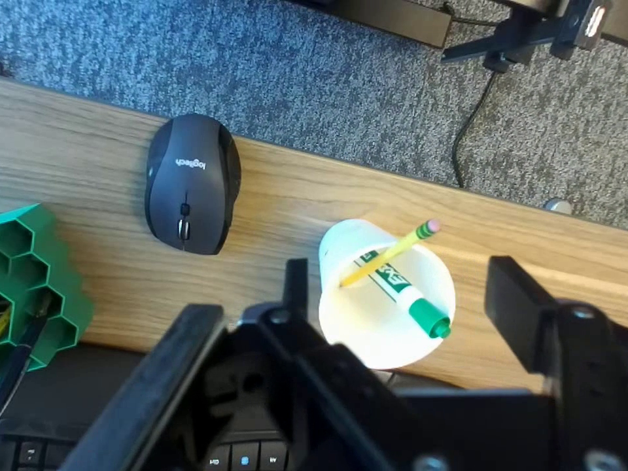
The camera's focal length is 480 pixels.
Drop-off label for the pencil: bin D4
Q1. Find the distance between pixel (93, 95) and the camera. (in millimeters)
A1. 1032 millimetres.

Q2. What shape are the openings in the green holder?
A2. Hexagonal

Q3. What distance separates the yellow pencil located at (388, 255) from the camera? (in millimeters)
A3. 291 millimetres.

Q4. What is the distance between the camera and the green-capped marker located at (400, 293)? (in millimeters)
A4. 321 millimetres.

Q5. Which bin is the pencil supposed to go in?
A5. Bin D4

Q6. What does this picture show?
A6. A wooden desk seen from above holds a dark Logitech mouse, a white cup with a pencil and a green-capped marker in it, and a green holder, with black gripper parts in the foreground.

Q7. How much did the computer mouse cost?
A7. Can't tell from the photo

